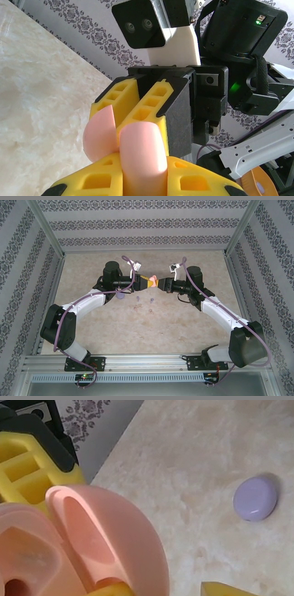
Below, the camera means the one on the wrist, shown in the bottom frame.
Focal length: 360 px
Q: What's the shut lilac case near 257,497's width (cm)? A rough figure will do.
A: Roughly 5 cm
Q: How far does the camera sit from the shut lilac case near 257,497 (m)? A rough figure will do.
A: Roughly 0.37 m
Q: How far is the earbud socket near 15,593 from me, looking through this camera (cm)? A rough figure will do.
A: Roughly 9 cm
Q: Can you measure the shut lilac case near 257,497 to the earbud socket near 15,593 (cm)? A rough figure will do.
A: Roughly 32 cm
